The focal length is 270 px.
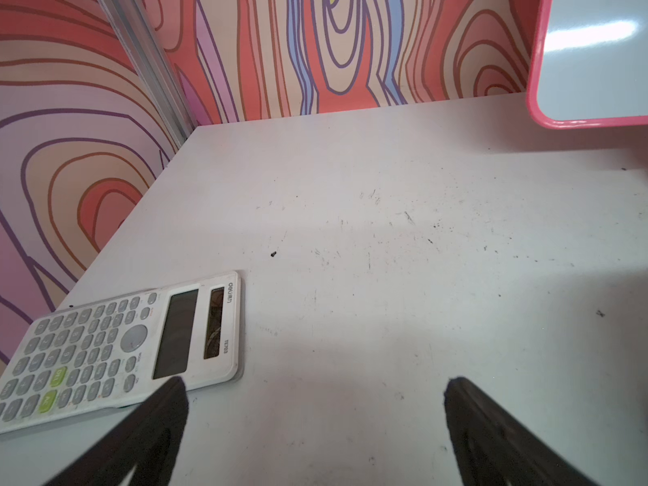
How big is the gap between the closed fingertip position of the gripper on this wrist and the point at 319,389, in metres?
0.08

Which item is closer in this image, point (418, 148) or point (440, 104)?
point (418, 148)

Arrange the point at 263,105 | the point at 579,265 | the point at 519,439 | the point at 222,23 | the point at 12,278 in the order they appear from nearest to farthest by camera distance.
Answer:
1. the point at 519,439
2. the point at 579,265
3. the point at 12,278
4. the point at 222,23
5. the point at 263,105

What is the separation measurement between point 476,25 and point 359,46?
0.14 m

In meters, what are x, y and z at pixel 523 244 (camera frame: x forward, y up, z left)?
(0.211, -0.001, -0.150)

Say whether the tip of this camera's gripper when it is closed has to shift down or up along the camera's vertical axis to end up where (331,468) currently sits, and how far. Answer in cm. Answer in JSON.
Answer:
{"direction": "down", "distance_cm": 6.1}

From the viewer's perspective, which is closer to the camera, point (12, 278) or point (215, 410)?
point (215, 410)

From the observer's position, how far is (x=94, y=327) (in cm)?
20.2

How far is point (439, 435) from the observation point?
0.15 metres

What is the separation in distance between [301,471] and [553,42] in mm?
313

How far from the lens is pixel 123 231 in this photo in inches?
11.57

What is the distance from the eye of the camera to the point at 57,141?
0.28 m

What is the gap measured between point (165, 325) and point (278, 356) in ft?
0.29

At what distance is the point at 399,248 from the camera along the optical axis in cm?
22.5

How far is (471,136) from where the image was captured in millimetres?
310

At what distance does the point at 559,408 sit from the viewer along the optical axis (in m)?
0.15

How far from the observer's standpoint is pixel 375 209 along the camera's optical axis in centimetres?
25.8

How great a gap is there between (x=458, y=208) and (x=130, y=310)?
284mm

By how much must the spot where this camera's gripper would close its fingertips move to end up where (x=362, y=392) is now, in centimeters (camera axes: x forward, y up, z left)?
(6.7, -3.3, -2.6)

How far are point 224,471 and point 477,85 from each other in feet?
1.57

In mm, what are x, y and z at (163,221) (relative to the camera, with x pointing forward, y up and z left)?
(294, 23, 178)

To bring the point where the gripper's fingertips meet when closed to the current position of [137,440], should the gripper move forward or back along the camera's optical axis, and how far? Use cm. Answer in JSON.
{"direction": "back", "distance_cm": 2.7}

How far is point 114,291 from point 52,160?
15.6 cm

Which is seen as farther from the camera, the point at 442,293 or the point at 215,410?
the point at 442,293

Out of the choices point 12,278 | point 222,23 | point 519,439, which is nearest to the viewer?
point 519,439

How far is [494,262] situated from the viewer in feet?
0.67

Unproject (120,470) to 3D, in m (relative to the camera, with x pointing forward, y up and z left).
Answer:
(0.063, -0.050, 0.048)
